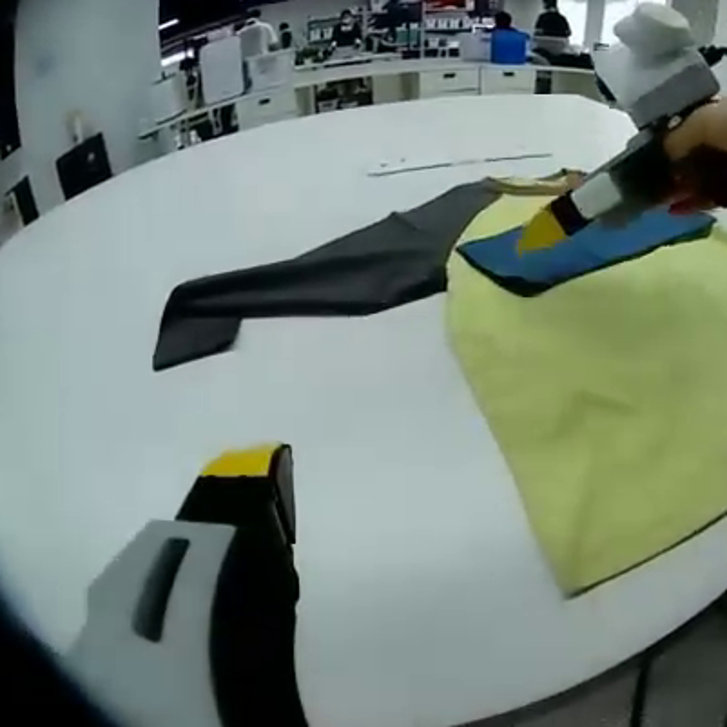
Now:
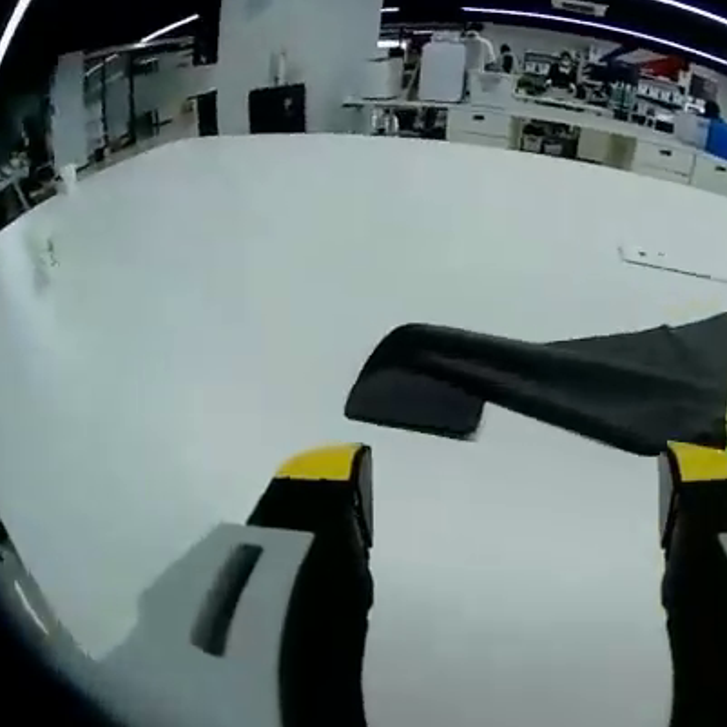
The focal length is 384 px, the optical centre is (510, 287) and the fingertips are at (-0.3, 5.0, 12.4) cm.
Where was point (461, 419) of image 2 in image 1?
[223, 337]
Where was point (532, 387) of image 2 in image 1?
[271, 295]
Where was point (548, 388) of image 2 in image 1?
[285, 292]
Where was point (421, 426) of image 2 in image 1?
[198, 354]
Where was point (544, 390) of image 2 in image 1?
[281, 294]
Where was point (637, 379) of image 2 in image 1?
[361, 261]
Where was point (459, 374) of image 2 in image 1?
[218, 306]
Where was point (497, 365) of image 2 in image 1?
[244, 289]
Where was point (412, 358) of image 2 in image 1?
[185, 308]
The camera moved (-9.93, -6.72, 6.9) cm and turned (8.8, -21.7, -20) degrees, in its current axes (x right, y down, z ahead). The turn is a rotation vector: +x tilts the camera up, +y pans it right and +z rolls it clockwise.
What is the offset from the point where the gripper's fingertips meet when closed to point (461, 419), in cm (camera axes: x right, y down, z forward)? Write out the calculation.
Same point in image 1: (223, 337)
Lens distortion: too large to triangulate
Estimated depth: about 23.6 cm
Right of the camera: about -3.2 cm
Down from the camera: about 8.5 cm
From the fingertips = (right, down, depth) - fingertips = (-3.2, 8.5, 23.6) - (-0.3, 5.0, 12.4) = (-2.9, 3.5, 11.2) cm
Between the fingers? no
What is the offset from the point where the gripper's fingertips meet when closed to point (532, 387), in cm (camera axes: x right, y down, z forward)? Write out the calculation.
Same point in image 1: (271, 295)
Lens distortion: too large to triangulate
Estimated depth: about 26.3 cm
Right of the camera: about 1.5 cm
Down from the camera: about 7.0 cm
From the fingertips = (right, down, depth) - fingertips = (1.5, 7.0, 26.3) - (-0.3, 5.0, 12.4) = (1.8, 2.0, 13.9) cm
Between the fingers? no
